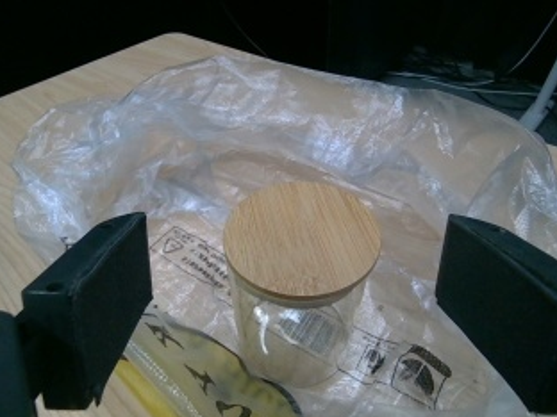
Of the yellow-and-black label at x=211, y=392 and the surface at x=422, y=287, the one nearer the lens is the yellow-and-black label at x=211, y=392.
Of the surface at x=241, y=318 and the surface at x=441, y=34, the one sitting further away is the surface at x=441, y=34.
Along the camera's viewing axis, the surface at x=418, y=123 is 233 mm out.
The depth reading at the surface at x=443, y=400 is 196 mm.
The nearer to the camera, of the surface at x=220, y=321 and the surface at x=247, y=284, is the surface at x=247, y=284.
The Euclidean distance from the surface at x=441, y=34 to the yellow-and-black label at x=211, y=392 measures 2117 mm.
